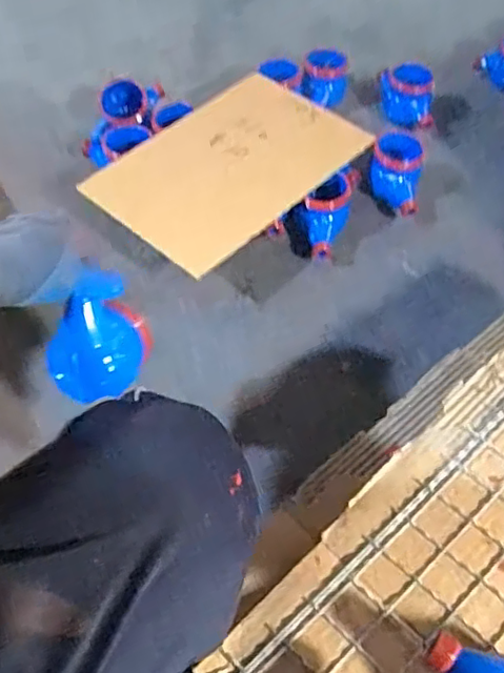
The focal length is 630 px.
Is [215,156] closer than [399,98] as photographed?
Yes

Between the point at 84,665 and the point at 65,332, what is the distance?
14.06 inches

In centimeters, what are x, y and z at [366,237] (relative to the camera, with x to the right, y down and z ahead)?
(17.7, -15.3, 97.4)

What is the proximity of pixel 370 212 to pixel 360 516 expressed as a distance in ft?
1.910

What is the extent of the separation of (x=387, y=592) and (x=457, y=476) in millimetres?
121

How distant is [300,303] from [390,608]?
49.9 centimetres

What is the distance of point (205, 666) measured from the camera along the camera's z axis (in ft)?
1.518

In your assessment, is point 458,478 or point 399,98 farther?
point 399,98

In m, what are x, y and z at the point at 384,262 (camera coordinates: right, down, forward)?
(0.200, -0.112, 0.950)

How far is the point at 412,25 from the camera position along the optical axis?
1.597 metres

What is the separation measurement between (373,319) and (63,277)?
49.2 centimetres

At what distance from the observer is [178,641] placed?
0.300 meters

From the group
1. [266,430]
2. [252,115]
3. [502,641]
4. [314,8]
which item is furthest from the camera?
[314,8]

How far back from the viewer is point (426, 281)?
0.935 m

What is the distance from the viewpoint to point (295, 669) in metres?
0.457

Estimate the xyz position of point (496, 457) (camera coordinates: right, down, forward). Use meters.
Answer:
(0.218, 0.109, 0.554)

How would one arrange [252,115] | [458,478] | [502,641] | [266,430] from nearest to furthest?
[502,641], [458,478], [266,430], [252,115]

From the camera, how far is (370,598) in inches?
19.16

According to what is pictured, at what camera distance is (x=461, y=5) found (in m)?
1.641

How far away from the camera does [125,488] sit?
28.2cm

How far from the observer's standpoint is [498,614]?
1.558ft

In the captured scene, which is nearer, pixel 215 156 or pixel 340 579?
pixel 340 579

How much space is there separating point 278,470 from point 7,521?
475 millimetres
